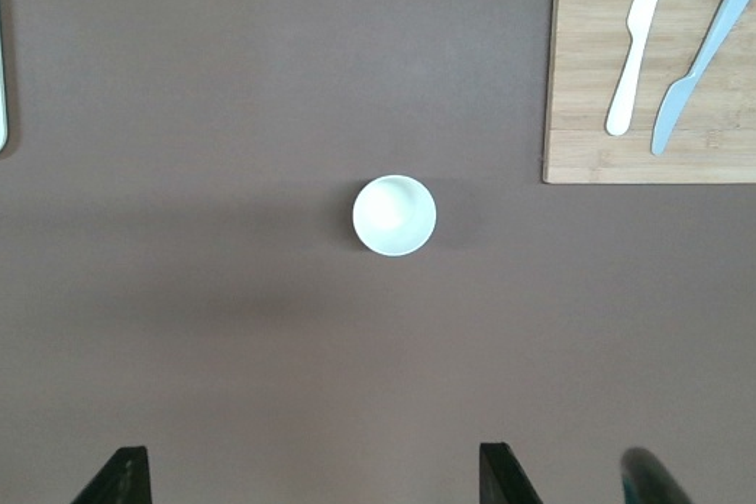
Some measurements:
Distance from the end of the fingers to the board-side cup, please. Use inches. A rough figure will do. Format: JSON
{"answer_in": 17}
